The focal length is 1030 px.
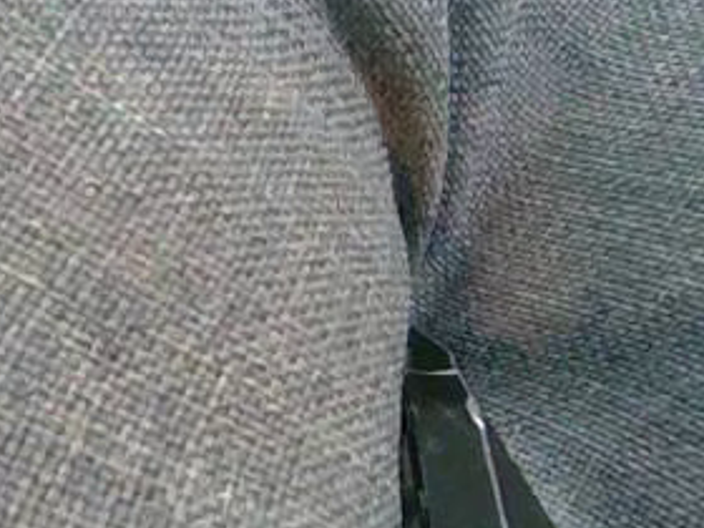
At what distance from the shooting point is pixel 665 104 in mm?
94

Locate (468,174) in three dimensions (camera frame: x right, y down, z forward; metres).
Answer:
(0.010, -0.008, 0.093)

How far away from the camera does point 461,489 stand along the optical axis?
76 millimetres

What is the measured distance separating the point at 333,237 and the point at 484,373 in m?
0.03

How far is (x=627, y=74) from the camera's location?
0.311ft

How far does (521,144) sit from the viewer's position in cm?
9.4

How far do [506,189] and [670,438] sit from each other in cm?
2.6

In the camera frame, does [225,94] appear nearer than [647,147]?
Yes

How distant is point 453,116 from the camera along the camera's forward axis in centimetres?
9.0

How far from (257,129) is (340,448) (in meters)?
0.02

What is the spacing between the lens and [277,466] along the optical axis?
0.200 feet

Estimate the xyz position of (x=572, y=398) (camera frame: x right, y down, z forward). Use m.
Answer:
(0.020, 0.012, 0.096)

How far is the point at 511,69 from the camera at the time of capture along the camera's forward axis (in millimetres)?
92

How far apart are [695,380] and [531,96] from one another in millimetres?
29

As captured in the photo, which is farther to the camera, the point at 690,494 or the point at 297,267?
the point at 690,494

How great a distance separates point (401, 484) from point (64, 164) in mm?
34

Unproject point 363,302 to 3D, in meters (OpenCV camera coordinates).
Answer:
(0.001, 0.003, 0.070)

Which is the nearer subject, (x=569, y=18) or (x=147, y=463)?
(x=147, y=463)

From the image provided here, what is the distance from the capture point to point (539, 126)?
0.310ft

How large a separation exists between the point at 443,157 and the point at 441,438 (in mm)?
23

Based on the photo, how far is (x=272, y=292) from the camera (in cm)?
6.4
